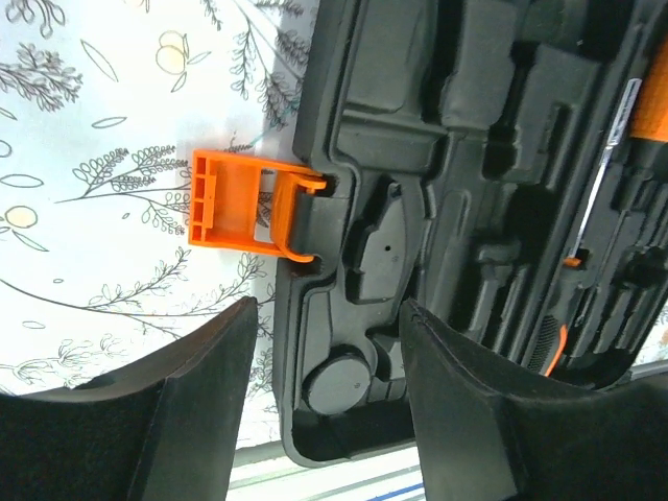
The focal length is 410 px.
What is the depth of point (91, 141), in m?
0.14
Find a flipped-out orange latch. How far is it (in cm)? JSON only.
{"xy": [238, 198], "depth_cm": 16.2}
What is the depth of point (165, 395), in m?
0.07
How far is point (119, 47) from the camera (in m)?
0.13
